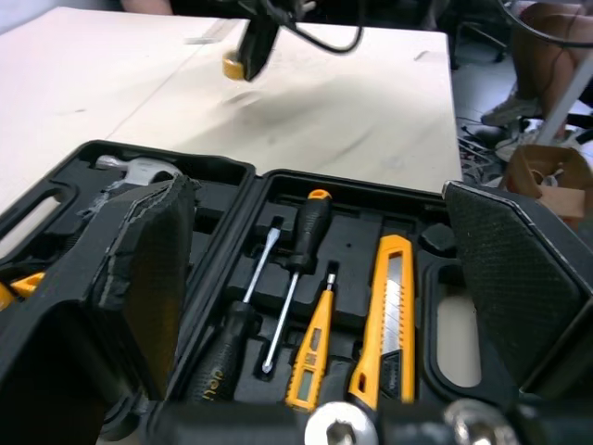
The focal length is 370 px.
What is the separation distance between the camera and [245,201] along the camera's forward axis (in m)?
0.306

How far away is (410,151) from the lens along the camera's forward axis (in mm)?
406

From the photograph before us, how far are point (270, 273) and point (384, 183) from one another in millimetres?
170

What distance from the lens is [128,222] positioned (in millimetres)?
65

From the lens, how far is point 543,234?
2.52 inches

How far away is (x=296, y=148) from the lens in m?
0.410

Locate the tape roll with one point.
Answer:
(236, 65)

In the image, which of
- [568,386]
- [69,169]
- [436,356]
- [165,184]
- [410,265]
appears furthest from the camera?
[69,169]

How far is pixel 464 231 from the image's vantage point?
90 mm

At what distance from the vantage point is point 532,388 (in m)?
0.067

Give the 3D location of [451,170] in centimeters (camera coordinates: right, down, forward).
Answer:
(16.1, -5.4, 37.9)

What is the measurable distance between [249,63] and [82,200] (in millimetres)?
219

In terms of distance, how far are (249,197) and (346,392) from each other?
0.171 metres

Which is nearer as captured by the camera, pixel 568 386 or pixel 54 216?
pixel 568 386

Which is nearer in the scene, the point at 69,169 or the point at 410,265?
the point at 410,265

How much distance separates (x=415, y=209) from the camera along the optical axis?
0.979 feet

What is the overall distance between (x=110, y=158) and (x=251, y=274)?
8.24 inches

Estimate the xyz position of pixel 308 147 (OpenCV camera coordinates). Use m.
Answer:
(0.012, -0.084, 0.411)
